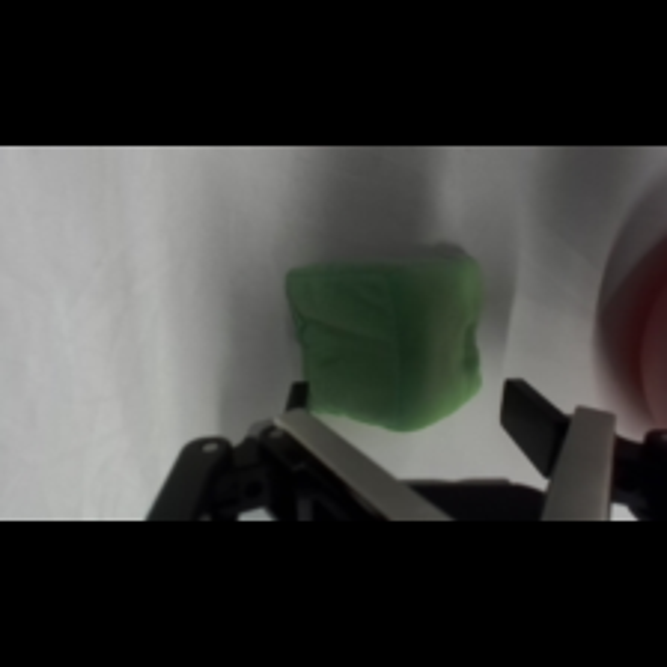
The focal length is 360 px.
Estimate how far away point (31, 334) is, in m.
0.191
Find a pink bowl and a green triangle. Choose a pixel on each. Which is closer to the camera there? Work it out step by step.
Pink bowl: pixel (644, 320), depth ≈ 20.1 cm
Green triangle: pixel (385, 340), depth ≈ 15.7 cm
Compare the depths: 15.7 < 20.1
Answer: green triangle
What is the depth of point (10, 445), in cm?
20.7
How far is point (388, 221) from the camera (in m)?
0.184
